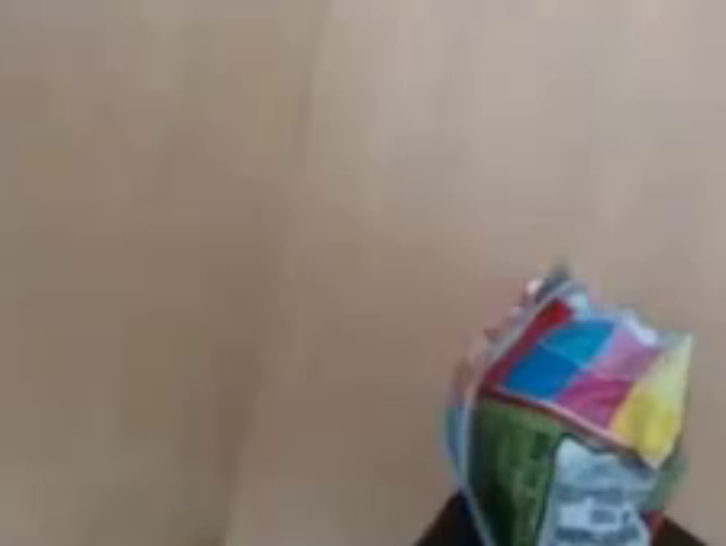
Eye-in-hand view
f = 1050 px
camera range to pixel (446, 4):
0.109 metres.
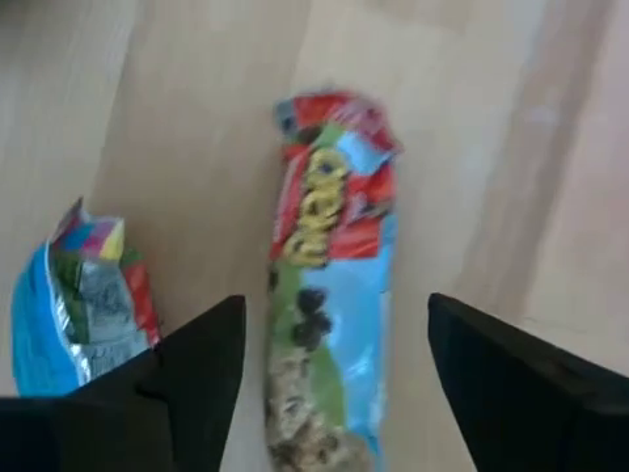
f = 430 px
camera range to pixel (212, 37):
0.115 metres.
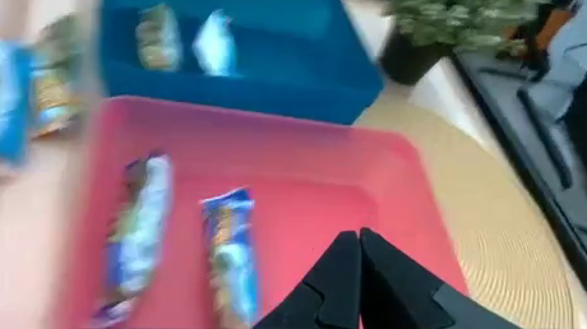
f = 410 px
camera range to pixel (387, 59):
0.528 metres.
